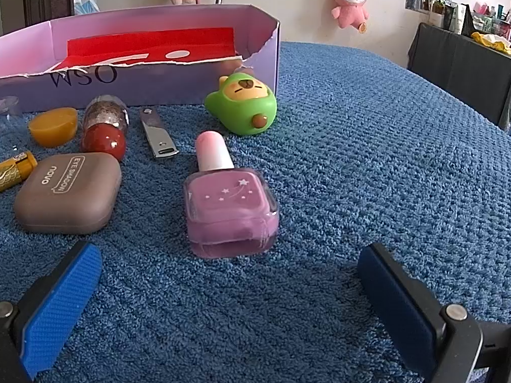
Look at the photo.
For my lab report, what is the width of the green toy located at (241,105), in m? 0.043 m.
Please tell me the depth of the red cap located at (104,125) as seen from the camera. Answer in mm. 165 mm.
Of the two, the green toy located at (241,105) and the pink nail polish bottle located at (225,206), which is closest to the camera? The pink nail polish bottle.
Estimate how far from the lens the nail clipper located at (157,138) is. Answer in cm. 18.4 cm.
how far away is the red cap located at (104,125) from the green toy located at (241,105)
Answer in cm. 8.3 cm.
